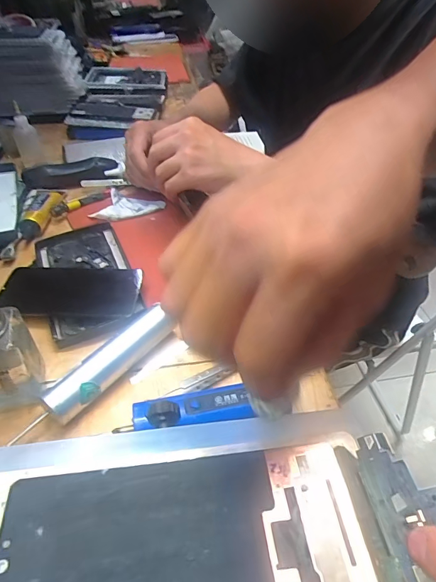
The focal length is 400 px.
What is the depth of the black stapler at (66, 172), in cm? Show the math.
Endpoints: (22, 182), (122, 167)
True size ≈ 15.8 cm
Size in pixels = √((122 − 22)² + (182 − 167)²) = 101 px
Distance from the camera = focal length × true size / size in pixels = 400 × 15.8 / 101 = 62.6 cm
